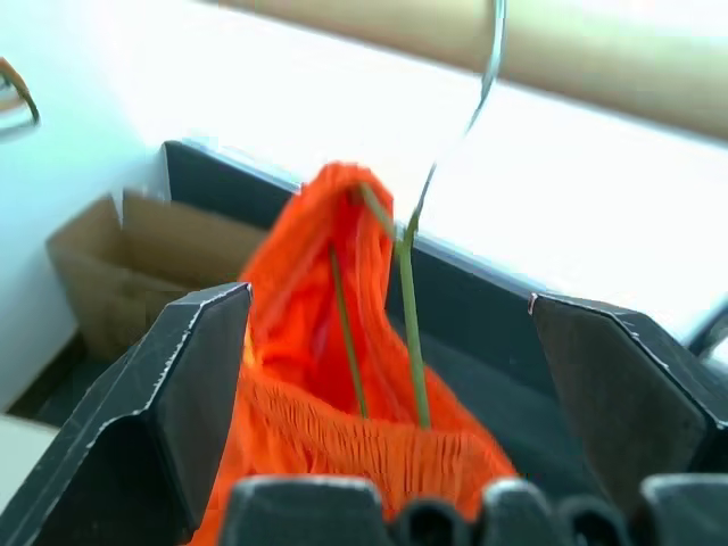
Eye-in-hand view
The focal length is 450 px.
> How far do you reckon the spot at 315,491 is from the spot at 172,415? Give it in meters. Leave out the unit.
0.02
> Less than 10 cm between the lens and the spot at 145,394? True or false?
true
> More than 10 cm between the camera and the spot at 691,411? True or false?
false
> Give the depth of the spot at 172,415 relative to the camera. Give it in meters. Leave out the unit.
0.06
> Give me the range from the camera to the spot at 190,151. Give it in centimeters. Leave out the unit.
87
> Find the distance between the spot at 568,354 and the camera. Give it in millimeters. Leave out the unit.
90
